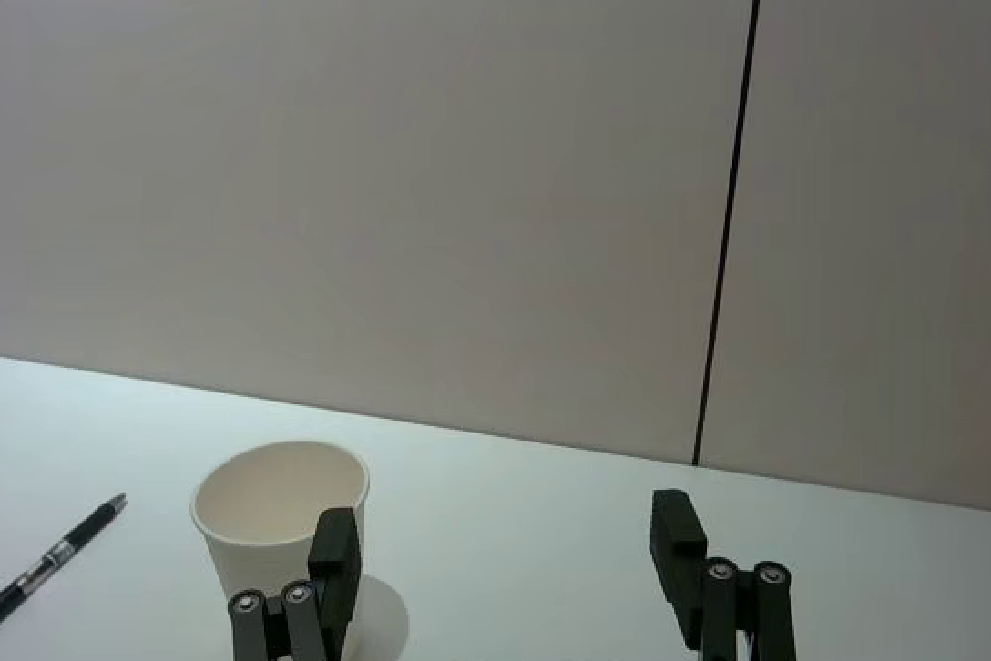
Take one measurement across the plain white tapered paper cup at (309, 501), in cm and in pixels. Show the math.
Physical size ≈ 8.3 cm
Endpoints: (209, 543), (368, 477)
Size in the image = √((368 − 209)² + (543 − 477)²) = 172 px
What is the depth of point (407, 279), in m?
0.574
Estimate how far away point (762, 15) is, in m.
0.430
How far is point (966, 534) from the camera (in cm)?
49.7
